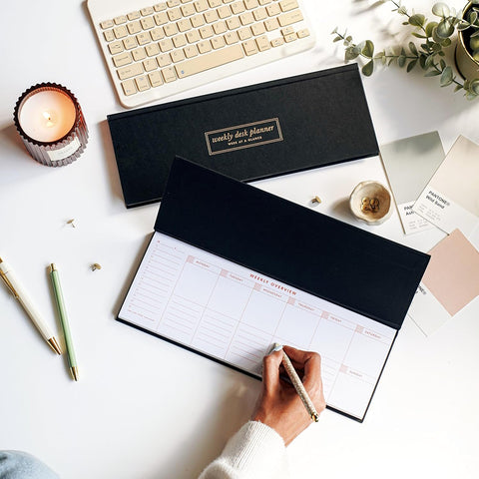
Tell me the width of the lit candle in the real world. In cm, please. A rough figure will do. Just the number.
7
The mint green pen at (64,320) and the black hardbound cover at (290,243): which is the larger item?
black hardbound cover
Need to know how long the planner notepad page is before moving on. In cm, please. A rough figure will do. Just the number.
30
What size is the black planner box along its longest edge (cm)? A rough figure will do. Just the number.
30
please estimate depth for the black planner box
In cm, please. A rough figure will do. Just the number.
96
